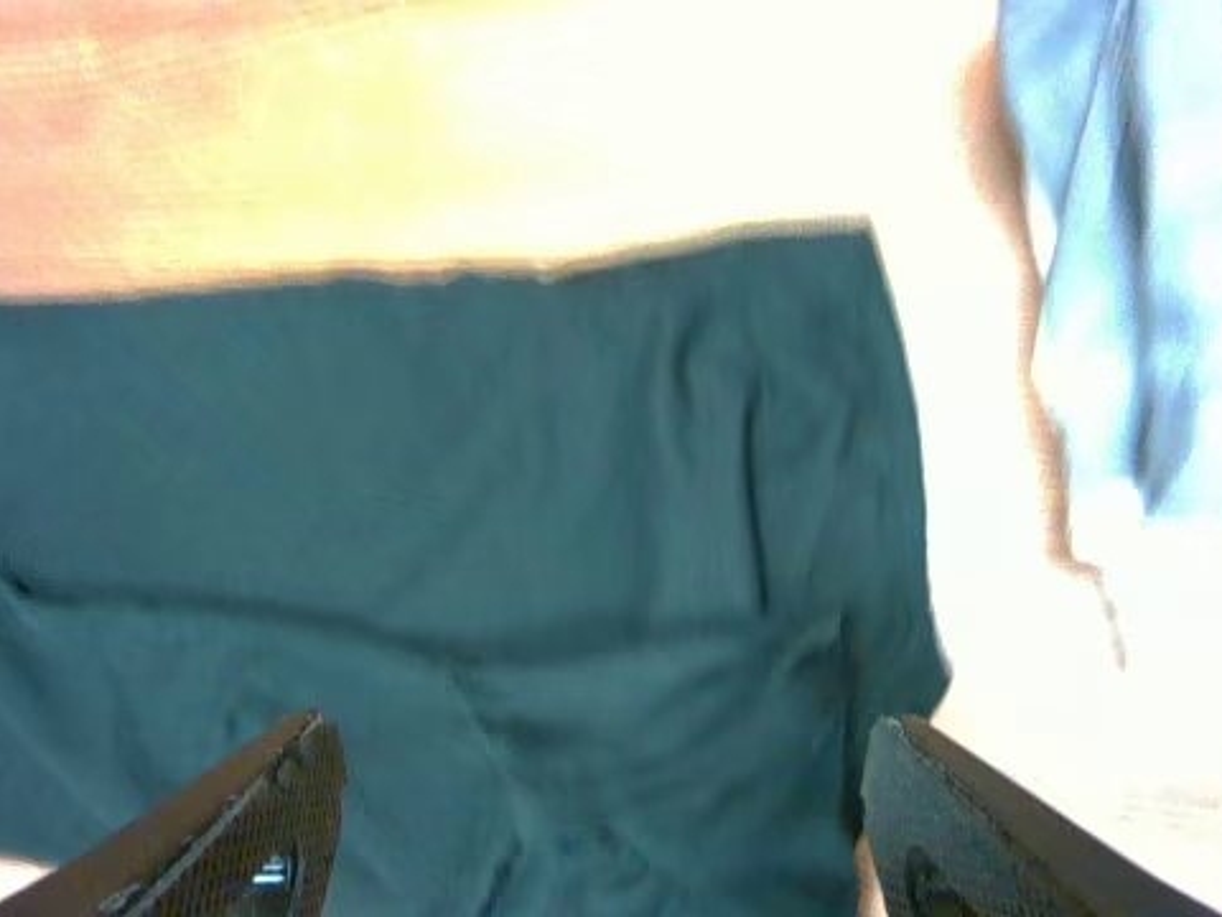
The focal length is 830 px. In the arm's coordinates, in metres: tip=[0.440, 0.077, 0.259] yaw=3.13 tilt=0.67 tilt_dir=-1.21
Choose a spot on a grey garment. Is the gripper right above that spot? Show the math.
Grey garment: pixel (1215, 118)
Where the gripper would land: (779, 656)
Gap right in the picture ~ 0.131 m
Gap up in the picture ~ 0.151 m
Picture right, in the arm's axes = (cos(yaw), sin(yaw)) = (cos(3.13), sin(3.13)) = (-1.000, 0.012)
Picture up, in the arm's axes = (-sin(yaw), cos(yaw)) = (-0.012, -1.000)
Move = gap right * picture right + gap up * picture up = 0.131 * (-1.000, 0.012) + 0.151 * (-0.012, -1.000) = (-0.133, -0.149) m
New position = tip + move = (0.440, 0.077) + (-0.133, -0.149) = (0.307, -0.072) m
Distance to move = sqrt((-0.133)**2 + (-0.149)**2) = 0.200 m
Lined up (within 0.02 m)? 0.200 >= 0.02, so no
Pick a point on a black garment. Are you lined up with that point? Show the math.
Black garment: pixel (497, 513)
Where the gripper would land: (779, 656)
Gap right in the picture ~ -0.130 m
Gap up in the picture ~ 0.064 m
Picture right, in the arm's axes = (cos(yaw), sin(yaw)) = (cos(3.13), sin(3.13)) = (-1.000, 0.012)
Picture up, in the arm's axes = (-sin(yaw), cos(yaw)) = (-0.012, -1.000)
Move = gap right * picture right + gap up * picture up = -0.130 * (-1.000, 0.012) + 0.064 * (-0.012, -1.000) = (0.129, -0.066) m
New position = tip + move = (0.440, 0.077) + (0.129, -0.066) = (0.569, 0.011) m
Distance to move = sqrt(0.129**2 + (-0.066)**2) = 0.145 m
Lined up (within 0.02 m)? 0.145 >= 0.02, so no
